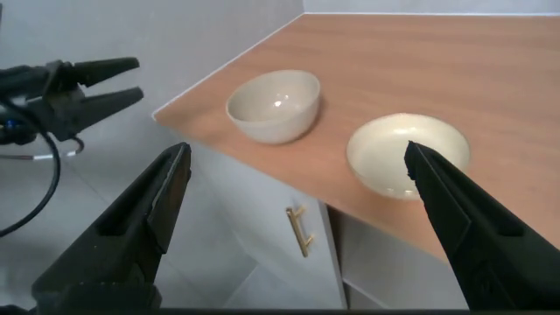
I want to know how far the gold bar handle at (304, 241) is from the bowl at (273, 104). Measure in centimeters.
I get 25.0 cm.
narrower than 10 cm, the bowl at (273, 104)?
no
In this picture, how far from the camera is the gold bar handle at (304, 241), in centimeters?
Depth: 51.3 cm.
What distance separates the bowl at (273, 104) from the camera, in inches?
Its depth is about 19.7 in.
